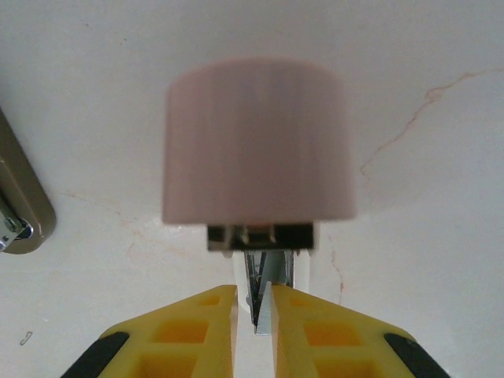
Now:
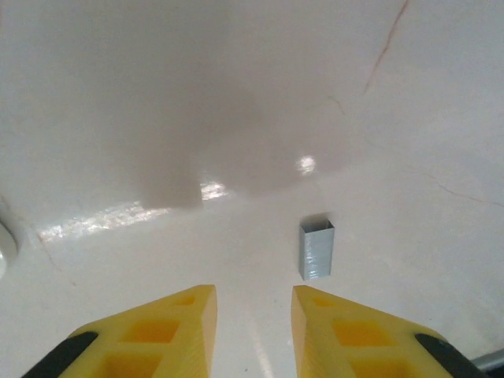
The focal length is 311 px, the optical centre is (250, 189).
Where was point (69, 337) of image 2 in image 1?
on the gripper
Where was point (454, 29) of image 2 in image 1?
out of view
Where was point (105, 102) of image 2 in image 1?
[456, 191]
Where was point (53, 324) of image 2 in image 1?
hidden
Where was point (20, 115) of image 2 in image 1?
[383, 196]
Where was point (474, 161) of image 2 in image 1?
out of view
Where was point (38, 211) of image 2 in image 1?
[353, 268]
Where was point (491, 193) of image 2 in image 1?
out of view
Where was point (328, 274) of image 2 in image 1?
out of view
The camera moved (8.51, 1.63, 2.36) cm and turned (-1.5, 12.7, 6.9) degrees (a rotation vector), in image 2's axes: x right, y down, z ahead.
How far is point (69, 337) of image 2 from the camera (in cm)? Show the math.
Same point in image 1: it moves with the camera, so can't triangulate
Estimated depth ~ 6.2 cm
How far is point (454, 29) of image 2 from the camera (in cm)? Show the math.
Same point in image 1: out of view, so can't triangulate
Estimated depth ~ 10.0 cm
